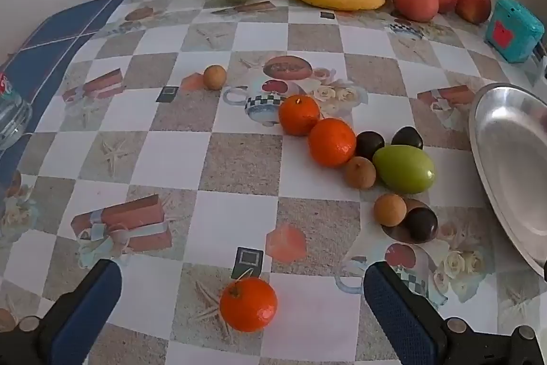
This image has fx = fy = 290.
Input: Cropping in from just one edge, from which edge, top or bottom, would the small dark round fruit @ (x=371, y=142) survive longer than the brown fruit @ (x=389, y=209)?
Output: Bottom.
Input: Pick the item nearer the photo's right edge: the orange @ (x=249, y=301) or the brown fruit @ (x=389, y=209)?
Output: The brown fruit.
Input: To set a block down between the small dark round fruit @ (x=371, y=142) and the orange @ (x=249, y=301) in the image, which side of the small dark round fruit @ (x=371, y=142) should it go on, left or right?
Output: Left.
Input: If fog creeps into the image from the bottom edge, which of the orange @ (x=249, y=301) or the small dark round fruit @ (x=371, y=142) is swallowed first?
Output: The orange.
